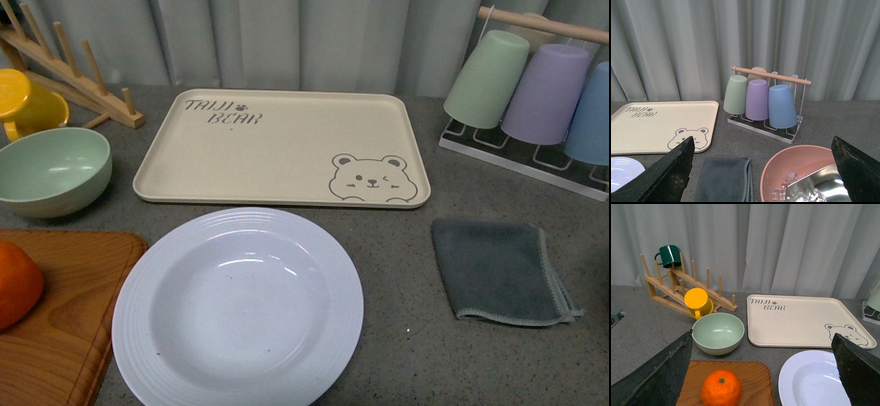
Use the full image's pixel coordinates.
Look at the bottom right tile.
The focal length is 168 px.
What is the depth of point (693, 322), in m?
0.545
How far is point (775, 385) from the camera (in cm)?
37.8
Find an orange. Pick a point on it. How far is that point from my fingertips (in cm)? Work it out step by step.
Where the fingertips would meet: pixel (762, 338), depth ≈ 10.2 cm
Orange: pixel (721, 387), depth ≈ 28.5 cm
Ahead = object depth − fingertip depth = 28.5 − 10.2 = 18.3 cm
Right of the fingertips ≈ -5.1 cm
Down from the fingertips ≈ 11.8 cm
Distance = √(ahead² + right² + down²) = √(18.3² + (-5.1)² + 11.8²) = 22.4 cm
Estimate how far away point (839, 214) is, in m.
0.558
